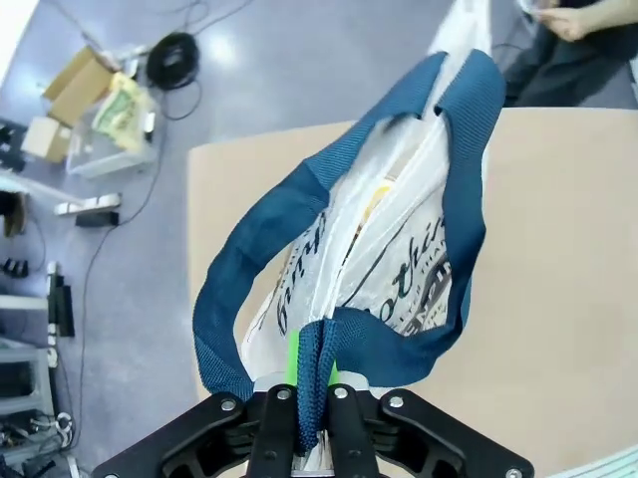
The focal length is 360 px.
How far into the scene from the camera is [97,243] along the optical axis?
4.995ft

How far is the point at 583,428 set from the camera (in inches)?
14.91

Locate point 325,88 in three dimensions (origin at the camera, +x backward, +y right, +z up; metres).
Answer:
(-1.359, 0.059, 0.638)

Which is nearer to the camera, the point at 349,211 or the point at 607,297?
the point at 349,211

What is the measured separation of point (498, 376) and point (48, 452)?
2.081 metres

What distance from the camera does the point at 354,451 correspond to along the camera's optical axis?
78 mm

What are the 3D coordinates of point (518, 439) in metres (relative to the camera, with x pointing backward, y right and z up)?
(-0.394, 0.289, -0.269)

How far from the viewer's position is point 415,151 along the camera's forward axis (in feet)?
0.418

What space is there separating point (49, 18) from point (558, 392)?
3683 millimetres

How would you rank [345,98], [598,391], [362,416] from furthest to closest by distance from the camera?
[345,98] > [598,391] > [362,416]

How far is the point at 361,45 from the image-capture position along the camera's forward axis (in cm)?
135.3

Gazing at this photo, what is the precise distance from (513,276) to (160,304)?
4.385 feet

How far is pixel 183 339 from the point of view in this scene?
4.464 feet

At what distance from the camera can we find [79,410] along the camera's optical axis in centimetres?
144.0

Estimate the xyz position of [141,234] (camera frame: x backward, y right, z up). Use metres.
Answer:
(-1.468, -0.744, 0.054)

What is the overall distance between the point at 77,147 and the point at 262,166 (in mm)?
1552

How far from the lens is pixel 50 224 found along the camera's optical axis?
1623 mm

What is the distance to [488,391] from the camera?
16.26 inches

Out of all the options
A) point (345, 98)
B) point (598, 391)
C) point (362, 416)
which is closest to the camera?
point (362, 416)

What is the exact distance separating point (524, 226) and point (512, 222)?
19mm

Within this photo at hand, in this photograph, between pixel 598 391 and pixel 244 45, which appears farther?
pixel 244 45

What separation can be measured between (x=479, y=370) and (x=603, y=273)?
0.799 feet

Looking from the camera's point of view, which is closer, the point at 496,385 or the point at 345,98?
the point at 496,385
